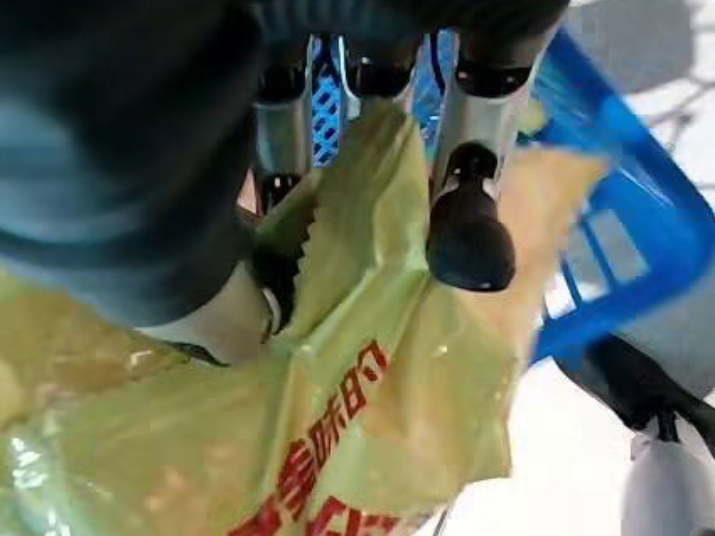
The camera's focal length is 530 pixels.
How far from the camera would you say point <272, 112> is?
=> around 133mm
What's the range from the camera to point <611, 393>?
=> around 636mm
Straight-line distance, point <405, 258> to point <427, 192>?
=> around 18mm
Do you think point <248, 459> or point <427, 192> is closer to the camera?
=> point <248, 459>
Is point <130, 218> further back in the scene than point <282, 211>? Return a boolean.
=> false
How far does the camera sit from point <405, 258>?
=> around 118mm
